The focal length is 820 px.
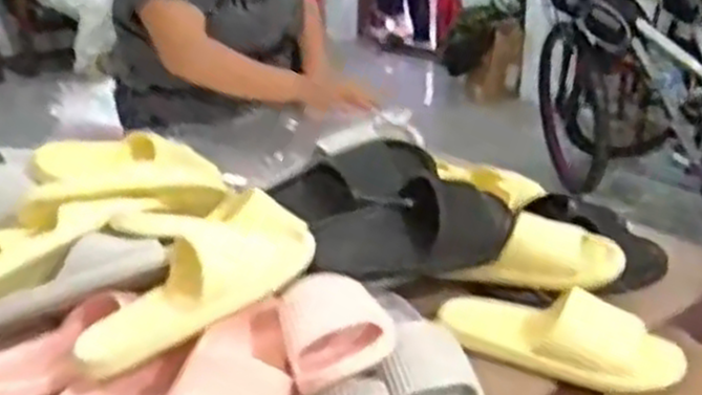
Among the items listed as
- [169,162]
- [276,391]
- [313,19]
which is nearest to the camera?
[276,391]

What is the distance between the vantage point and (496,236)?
3.136ft

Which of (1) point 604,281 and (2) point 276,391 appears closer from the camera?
(2) point 276,391

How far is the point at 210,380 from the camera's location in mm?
745

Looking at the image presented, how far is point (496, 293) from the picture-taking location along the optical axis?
1.01m

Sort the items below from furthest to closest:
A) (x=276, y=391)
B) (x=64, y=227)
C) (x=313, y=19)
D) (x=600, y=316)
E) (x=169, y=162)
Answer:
(x=313, y=19)
(x=169, y=162)
(x=64, y=227)
(x=600, y=316)
(x=276, y=391)

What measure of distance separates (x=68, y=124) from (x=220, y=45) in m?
0.91

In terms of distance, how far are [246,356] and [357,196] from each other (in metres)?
0.34

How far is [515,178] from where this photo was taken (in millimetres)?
1219

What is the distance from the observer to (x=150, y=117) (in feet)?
5.18

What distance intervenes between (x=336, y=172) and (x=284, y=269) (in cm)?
23.3

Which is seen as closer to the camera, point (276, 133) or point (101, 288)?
point (101, 288)

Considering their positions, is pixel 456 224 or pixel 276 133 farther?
pixel 276 133

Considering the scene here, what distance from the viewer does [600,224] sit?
1.19 metres

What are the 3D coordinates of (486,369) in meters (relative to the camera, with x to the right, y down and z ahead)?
(0.146, 0.185, 0.881)

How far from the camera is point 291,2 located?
1.73 m

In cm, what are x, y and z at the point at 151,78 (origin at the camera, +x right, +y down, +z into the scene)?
(-38.1, -22.9, 157.7)

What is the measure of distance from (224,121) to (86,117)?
0.94 meters

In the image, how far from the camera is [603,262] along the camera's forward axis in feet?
3.15

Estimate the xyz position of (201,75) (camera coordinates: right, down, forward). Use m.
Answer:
(-0.278, -0.227, 1.532)

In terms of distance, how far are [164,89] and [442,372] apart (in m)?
0.96

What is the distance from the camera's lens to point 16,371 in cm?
84.2

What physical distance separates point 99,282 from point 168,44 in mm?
754
